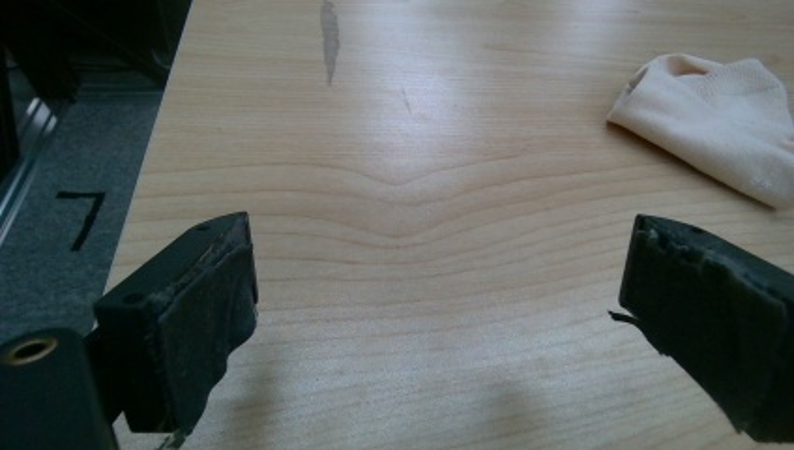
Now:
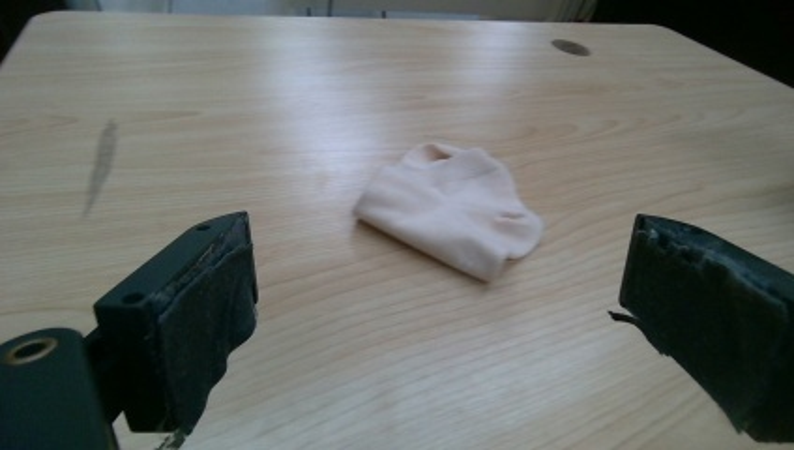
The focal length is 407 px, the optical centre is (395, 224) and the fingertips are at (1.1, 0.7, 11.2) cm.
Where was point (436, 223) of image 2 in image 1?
[723, 134]
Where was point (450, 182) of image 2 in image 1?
[719, 96]
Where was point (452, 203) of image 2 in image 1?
[728, 118]
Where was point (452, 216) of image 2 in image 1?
[735, 131]
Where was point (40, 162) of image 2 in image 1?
[272, 29]
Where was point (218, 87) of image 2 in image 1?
out of view
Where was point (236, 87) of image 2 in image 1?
out of view
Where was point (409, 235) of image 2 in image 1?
[685, 145]
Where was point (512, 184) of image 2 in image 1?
[786, 108]
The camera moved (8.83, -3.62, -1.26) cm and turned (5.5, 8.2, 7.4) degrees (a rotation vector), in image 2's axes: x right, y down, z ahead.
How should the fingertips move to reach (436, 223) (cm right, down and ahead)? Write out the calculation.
In image 1: (723, 134)
Lens distortion: small
Corrected for the turn = (723, 134) rotated by (-5.5, -8.2, -7.4) degrees = (621, 147)
Disparity in x = 621 − 436 = 185 px
Pixels from centre = 621 − 395 = 226 px
Depth = (focal length × move right − pixels from centre × move ahead) / disparity = (407 × 8.83 − 226 × (-1.26)) / 185 = (3593.81 − (-284.76)) / 185 = 3878.57 / 185 = 21.0 cm
Right of the camera = (x − centre x) × depth / focal length = (436 − 395) × 21.0 / 407 = 2.1 cm
Down from the camera = (y − centre y) × depth / focal length = (223 − 224) × 21.0 / 407 = -0.1 cm
From the fingertips = (right, down, depth) − fingertips = (2.1, -0.1, 21.0) − (1.1, 0.7, 11.2) = (1.0, -0.8, 9.8) cm
Between the fingers? no
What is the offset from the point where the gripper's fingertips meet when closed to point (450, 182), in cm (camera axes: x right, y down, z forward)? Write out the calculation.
In image 1: (719, 96)
Lens distortion: small
Corrected for the turn = (719, 96) rotated by (-5.5, -8.2, -7.4) degrees = (612, 115)
Disparity in x = 612 − 450 = 162 px
Pixels from centre = 612 − 395 = 217 px
Depth = (focal length × move right − pixels from centre × move ahead) / disparity = (407 × 8.83 − 217 × (-1.26)) / 162 = (3593.81 − (-273.42)) / 162 = 3867.23 / 162 = 23.9 cm
Right of the camera = (x − centre x) × depth / focal length = (450 − 395) × 23.9 / 407 = 3.2 cm
Down from the camera = (y − centre y) × depth / focal length = (182 − 224) × 23.9 / 407 = -2.5 cm
From the fingertips = (right, down, depth) − fingertips = (3.2, -2.5, 23.9) − (1.1, 0.7, 11.2) = (2.1, -3.2, 12.7) cm
Between the fingers? no
